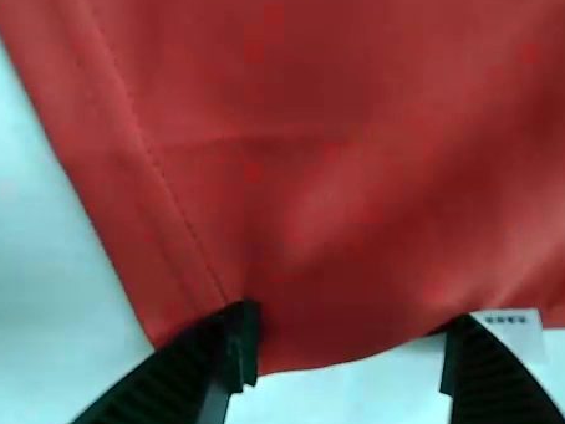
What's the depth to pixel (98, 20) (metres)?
0.099 m
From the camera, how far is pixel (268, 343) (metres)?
0.127 m
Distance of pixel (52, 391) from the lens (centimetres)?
12.8 cm
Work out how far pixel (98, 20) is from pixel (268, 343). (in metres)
0.075 m
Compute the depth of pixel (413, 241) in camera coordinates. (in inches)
4.7 in
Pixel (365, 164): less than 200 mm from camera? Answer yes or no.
Yes
